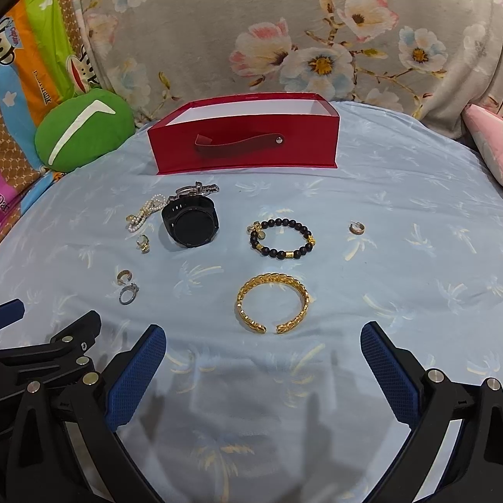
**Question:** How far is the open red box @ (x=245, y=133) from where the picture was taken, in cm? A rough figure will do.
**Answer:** It's 34 cm away.

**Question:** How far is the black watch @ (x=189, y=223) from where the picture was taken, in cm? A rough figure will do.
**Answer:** It's 24 cm away.

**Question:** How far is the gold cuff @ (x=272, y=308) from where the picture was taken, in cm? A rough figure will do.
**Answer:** It's 20 cm away.

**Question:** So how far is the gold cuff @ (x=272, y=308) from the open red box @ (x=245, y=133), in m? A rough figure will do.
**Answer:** Around 0.28 m, point to point.

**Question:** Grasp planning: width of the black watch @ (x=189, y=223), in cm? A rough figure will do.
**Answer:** Probably around 6 cm.

